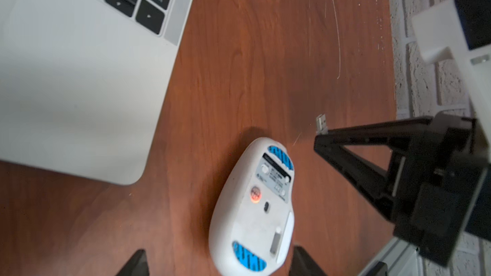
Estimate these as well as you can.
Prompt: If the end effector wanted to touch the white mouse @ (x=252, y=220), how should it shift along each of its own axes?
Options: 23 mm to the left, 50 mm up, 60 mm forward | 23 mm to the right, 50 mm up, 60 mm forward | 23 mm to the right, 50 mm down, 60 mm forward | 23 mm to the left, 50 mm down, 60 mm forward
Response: 23 mm to the right, 50 mm down, 60 mm forward

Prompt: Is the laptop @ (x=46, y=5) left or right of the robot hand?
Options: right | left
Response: left

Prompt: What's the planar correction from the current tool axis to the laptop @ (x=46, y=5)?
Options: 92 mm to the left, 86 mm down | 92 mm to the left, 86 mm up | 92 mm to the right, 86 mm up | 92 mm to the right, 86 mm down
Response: 92 mm to the left, 86 mm up

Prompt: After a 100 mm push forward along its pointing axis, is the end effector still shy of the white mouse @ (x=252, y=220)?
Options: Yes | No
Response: No

